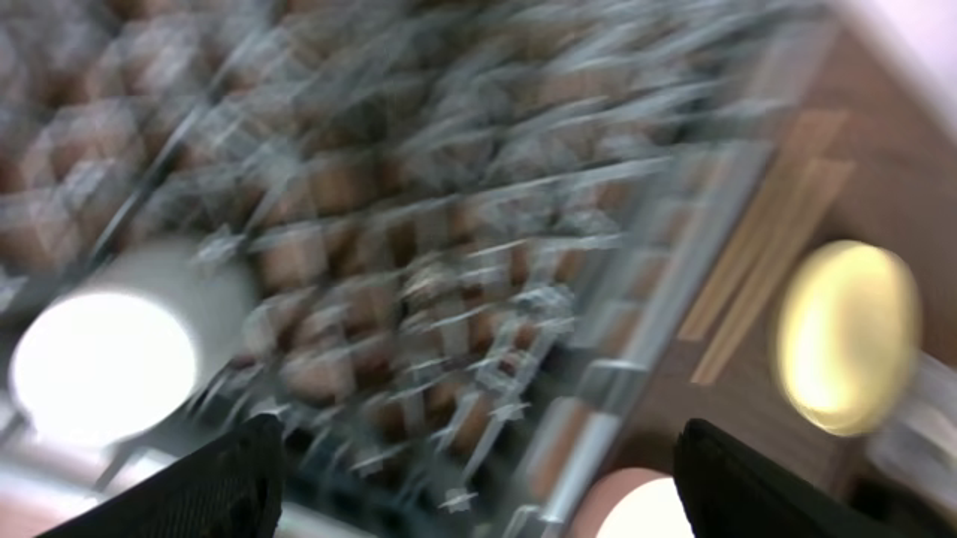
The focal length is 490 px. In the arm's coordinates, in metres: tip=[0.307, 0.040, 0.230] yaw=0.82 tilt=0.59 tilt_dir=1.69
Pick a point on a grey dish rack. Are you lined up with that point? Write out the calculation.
Grey dish rack: pixel (399, 487)
Going straight down, the gripper lands at: (335, 316)
Offset right in the picture ≈ 0.041 m
Offset up in the picture ≈ -0.117 m
Picture right, in the arm's axes = (cos(yaw), sin(yaw)) = (cos(0.82), sin(0.82)) = (0.682, 0.731)
Picture up, in the arm's axes = (-sin(yaw), cos(yaw)) = (-0.731, 0.682)
Move = offset right × picture right + offset up × picture up = 0.041 × (0.682, 0.731) + (-0.117) × (-0.731, 0.682) = (0.113, -0.050) m
Goal = tip + move = (0.307, 0.040) + (0.113, -0.050) = (0.420, -0.010) m
Distance to move = √(0.113² + (-0.050)²) = 0.124 m
Lined up (within 0.02 m)? 0.124 ≥ 0.02, so no
